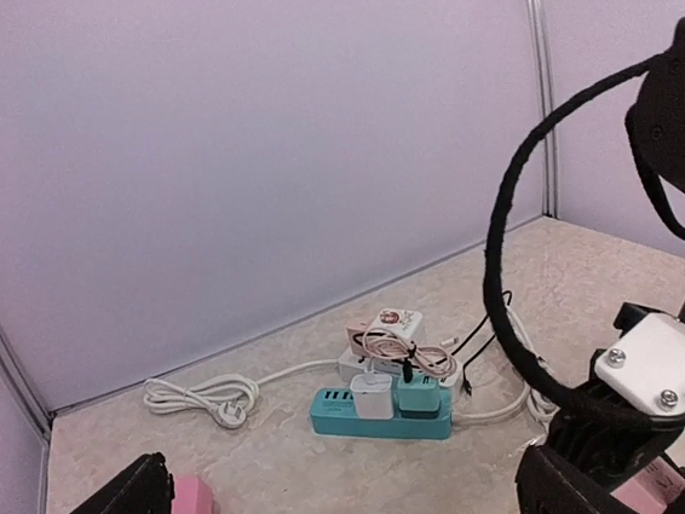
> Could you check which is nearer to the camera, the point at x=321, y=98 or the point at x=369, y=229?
the point at x=321, y=98
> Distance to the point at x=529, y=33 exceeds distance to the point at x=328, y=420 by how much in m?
around 0.393 m
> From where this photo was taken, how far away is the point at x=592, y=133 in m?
around 0.846 m
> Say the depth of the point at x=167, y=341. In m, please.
around 0.641 m
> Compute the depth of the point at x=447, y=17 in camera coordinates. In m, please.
around 0.729 m
